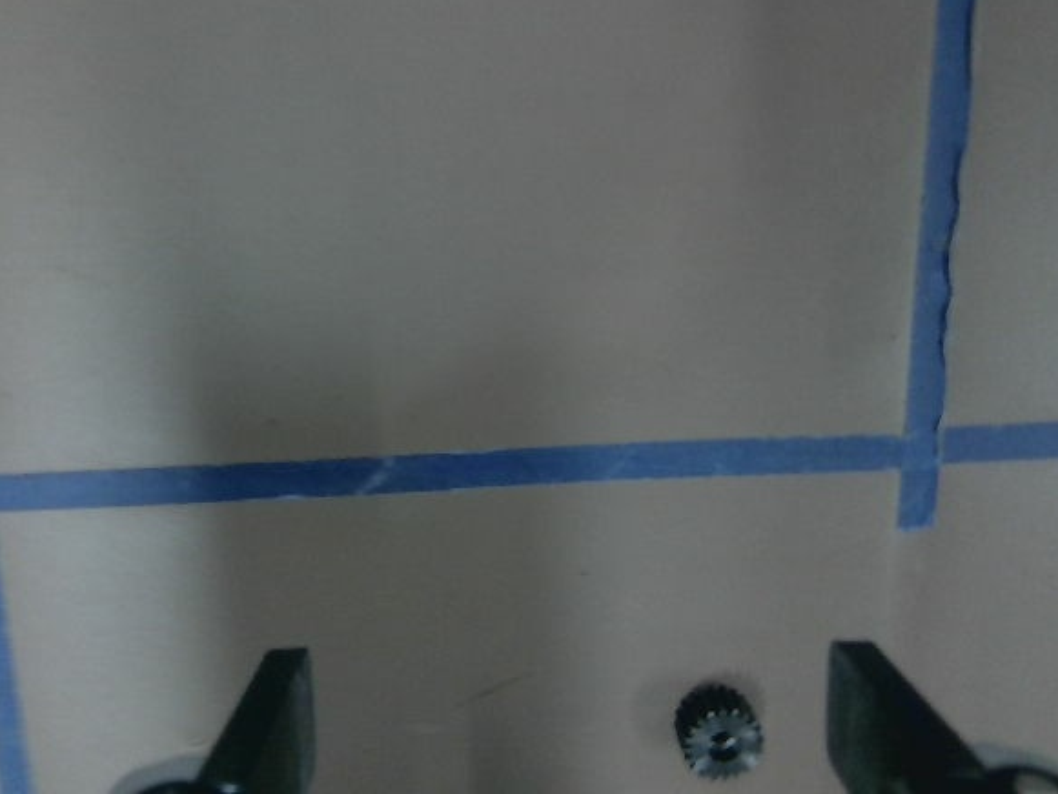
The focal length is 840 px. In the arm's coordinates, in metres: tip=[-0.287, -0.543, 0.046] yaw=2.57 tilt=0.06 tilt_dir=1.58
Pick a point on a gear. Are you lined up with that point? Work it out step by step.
Gear: pixel (718, 729)
Spot straight below the gripper: (540, 544)
Offset right in the image ≈ 0.046 m
Offset up in the image ≈ -0.051 m
Image right, in the arm's axes = (cos(yaw), sin(yaw)) = (cos(2.57), sin(2.57)) = (-0.841, 0.541)
Image up, in the arm's axes = (-sin(yaw), cos(yaw)) = (-0.541, -0.841)
Move = offset right × image right + offset up × image up = 0.046 × (-0.841, 0.541) + (-0.051) × (-0.541, -0.841) = (-0.011, 0.068) m
Target = tip + move = (-0.287, -0.543) + (-0.011, 0.068) = (-0.298, -0.475) m
Length of the move = √((-0.011)² + 0.068²) = 0.069 m
Lined up (within 0.02 m)? 0.069 ≥ 0.02, so no
